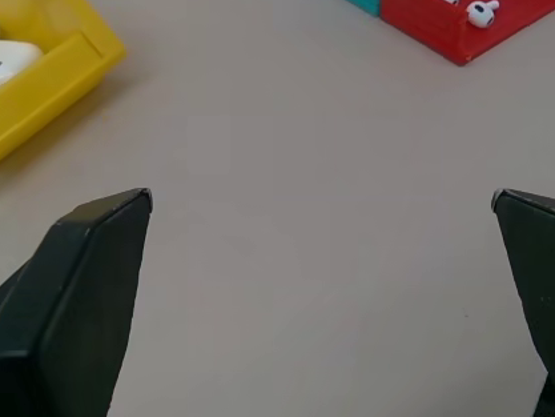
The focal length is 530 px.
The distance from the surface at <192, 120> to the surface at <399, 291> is 15 cm.
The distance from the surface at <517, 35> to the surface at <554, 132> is 8 cm.
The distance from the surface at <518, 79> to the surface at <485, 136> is 5 cm.
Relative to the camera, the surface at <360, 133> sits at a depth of 28 cm.
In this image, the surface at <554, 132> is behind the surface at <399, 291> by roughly 5 cm.
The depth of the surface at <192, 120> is 29 cm.
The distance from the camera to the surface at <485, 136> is 27 cm.
